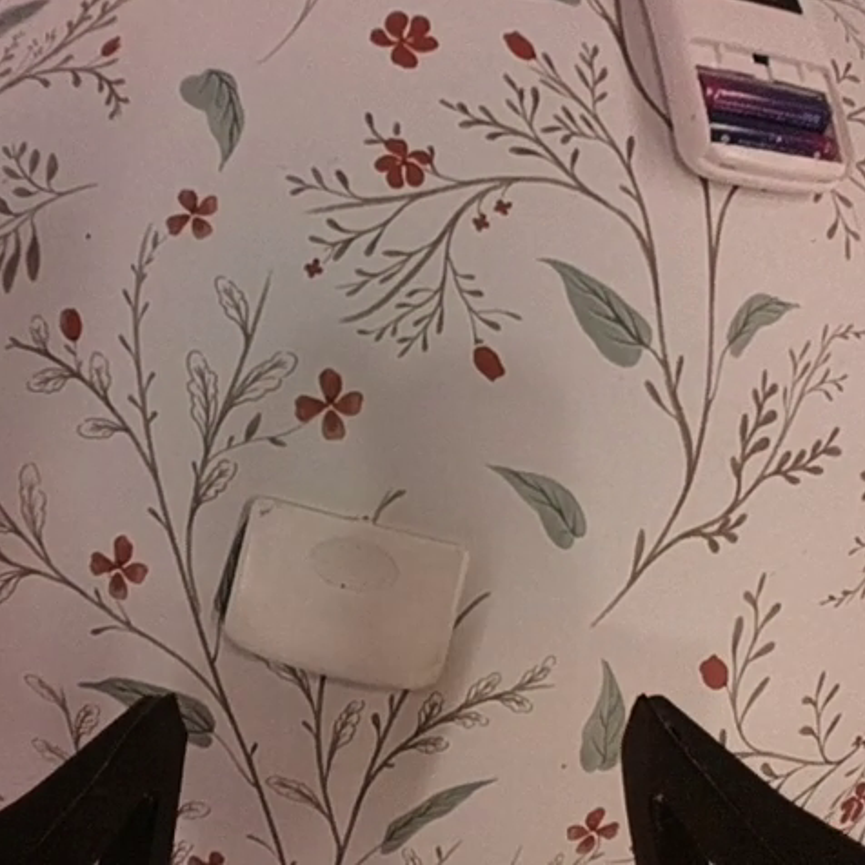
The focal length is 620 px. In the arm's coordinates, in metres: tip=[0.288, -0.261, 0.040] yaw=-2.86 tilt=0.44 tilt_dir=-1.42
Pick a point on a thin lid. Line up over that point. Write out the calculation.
Thin lid: pixel (342, 593)
Going straight down, the gripper lands at: (393, 654)
Error right in the picture ~ -0.011 m
Error up in the picture ~ 0.015 m
Picture right, in the arm's axes = (cos(yaw), sin(yaw)) = (cos(-2.86), sin(-2.86)) = (-0.961, -0.278)
Picture up, in the arm's axes = (-sin(yaw), cos(yaw)) = (0.278, -0.961)
Move = error right * picture right + error up * picture up = -0.011 * (-0.961, -0.278) + 0.015 * (0.278, -0.961) = (0.015, -0.011) m
Goal = tip + move = (0.288, -0.261) + (0.015, -0.011) = (0.303, -0.272) m
Distance to move = sqrt(0.015**2 + (-0.011)**2) = 0.019 m
Lined up already (within 0.02 m)? 0.019 < 0.02, so yes
